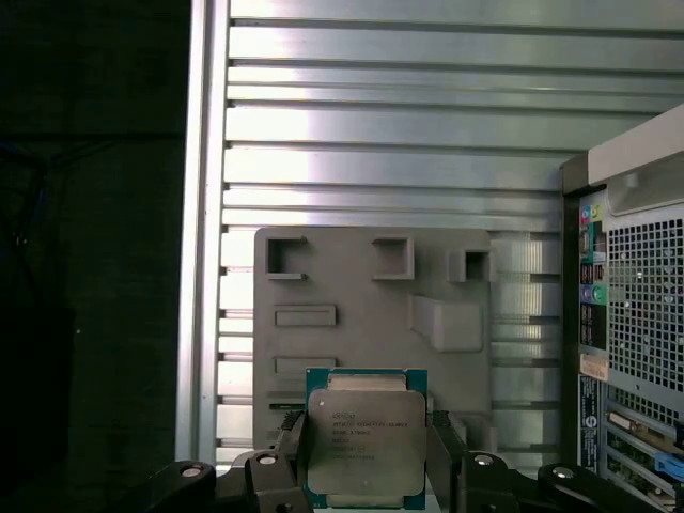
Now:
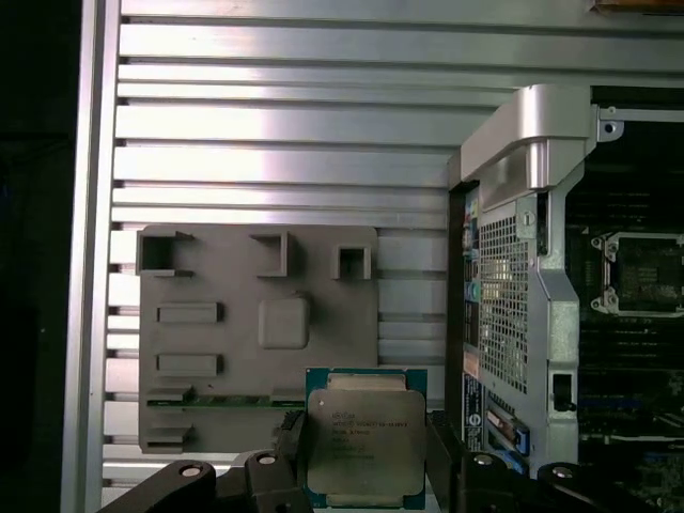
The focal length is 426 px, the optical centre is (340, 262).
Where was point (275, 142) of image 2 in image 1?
[385, 145]
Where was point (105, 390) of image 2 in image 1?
[217, 393]
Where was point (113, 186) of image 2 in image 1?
[223, 188]
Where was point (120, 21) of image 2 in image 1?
[229, 24]
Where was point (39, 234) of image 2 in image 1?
[74, 235]
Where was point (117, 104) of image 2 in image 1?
[226, 106]
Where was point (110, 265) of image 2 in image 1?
[221, 268]
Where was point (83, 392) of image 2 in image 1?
[196, 395]
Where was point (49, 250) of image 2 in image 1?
[85, 251]
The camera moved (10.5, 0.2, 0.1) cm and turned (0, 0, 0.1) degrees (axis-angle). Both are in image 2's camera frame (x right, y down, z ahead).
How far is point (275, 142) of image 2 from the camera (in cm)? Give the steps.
Match in image 1: (385, 145)
Lens distortion: small
With the camera's turn undone = (385, 145) rotated by (0, 0, -0.1) degrees = (385, 145)
Disparity in x = 385 - 275 = 110 px
Pixels from centre = 385 - 340 = 45 px
Depth = (focal length · move right - pixels from centre · move ahead) / disparity = (426 · 10.5 - 45 · 0.1) / 110 = (4473 - 4.5) / 110 = 4468.5 / 110 = 40.6 cm
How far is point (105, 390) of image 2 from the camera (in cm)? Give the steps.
Match in image 1: (217, 393)
Lens distortion: small
With the camera's turn undone = (217, 393) rotated by (0, 0, -0.1) degrees = (217, 393)
Disparity in x = 217 - 105 = 112 px
Pixels from centre = 217 - 340 = -123 px
Depth = (focal length · move right - pixels from centre · move ahead) / disparity = (426 · 10.5 - (-123) · 0.1) / 112 = (4473 - (-12.3)) / 112 = 4485.3 / 112 = 40.0 cm
